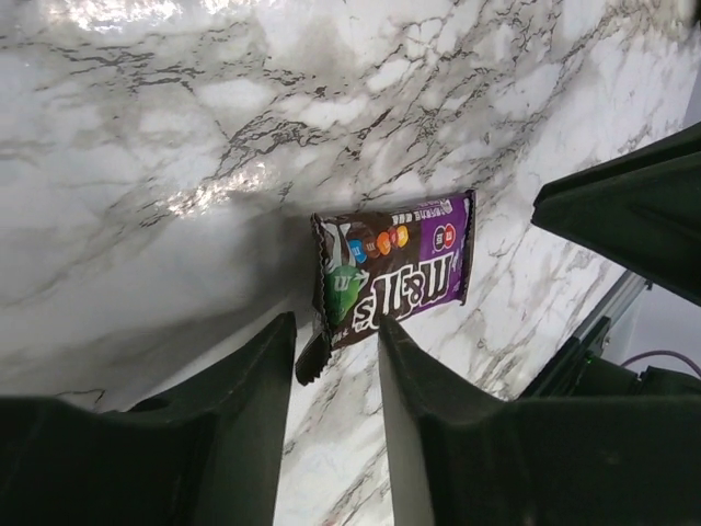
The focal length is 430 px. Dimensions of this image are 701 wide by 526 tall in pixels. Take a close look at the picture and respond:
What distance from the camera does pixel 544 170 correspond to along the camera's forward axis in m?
0.30

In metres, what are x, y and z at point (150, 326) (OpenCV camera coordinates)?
(-0.062, 0.018, 0.129)

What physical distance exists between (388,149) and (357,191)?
23mm

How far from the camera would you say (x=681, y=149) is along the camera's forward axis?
0.17 metres

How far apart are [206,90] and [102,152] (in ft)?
0.11

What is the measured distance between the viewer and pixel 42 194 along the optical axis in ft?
0.33

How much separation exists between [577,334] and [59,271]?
1.839 feet

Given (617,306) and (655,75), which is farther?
(617,306)

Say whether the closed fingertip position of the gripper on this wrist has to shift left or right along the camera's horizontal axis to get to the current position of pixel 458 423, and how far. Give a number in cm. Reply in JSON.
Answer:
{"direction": "right", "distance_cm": 1.7}

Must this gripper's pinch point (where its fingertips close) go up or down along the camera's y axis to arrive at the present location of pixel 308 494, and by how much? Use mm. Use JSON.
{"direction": "down", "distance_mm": 97}

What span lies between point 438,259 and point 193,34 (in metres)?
0.13

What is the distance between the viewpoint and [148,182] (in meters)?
0.12

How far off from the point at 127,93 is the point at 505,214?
8.97 inches

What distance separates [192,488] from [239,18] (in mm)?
117

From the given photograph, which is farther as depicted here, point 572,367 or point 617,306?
point 617,306

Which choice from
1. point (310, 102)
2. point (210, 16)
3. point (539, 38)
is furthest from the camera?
point (539, 38)

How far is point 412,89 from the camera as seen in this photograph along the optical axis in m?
0.18

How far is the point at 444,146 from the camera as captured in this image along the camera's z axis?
20.5 cm

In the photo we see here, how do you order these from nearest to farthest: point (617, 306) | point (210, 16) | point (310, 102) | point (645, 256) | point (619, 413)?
point (619, 413)
point (210, 16)
point (310, 102)
point (645, 256)
point (617, 306)

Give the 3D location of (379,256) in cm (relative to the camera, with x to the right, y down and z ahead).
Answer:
(1.0, -0.4, 16.4)

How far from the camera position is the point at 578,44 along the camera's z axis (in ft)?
0.89

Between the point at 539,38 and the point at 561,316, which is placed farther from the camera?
the point at 561,316

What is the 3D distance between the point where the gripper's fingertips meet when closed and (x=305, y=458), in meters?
0.09

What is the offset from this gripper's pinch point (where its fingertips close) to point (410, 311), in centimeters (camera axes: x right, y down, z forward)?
(3.2, 0.1, 4.4)

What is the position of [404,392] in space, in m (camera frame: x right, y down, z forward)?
(0.010, 0.023, 0.080)

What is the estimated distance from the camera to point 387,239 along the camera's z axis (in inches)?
6.58

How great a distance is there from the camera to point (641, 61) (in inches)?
14.46
